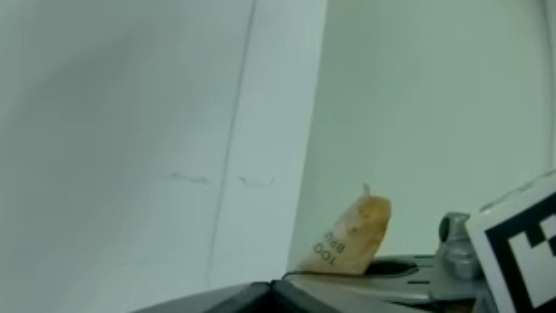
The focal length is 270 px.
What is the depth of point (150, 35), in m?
0.26
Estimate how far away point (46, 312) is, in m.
0.22
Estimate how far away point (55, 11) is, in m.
0.22
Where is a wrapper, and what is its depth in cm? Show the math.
Location: (348, 233)
Endpoints: (332, 226), (371, 263)
Span in the image = √((371 - 332)² + (263 - 226)²) = 54 px
True span ≈ 3.2 cm
Depth = focal length · true span / span in the image = 270 · 3.2 / 54 = 16.0 cm
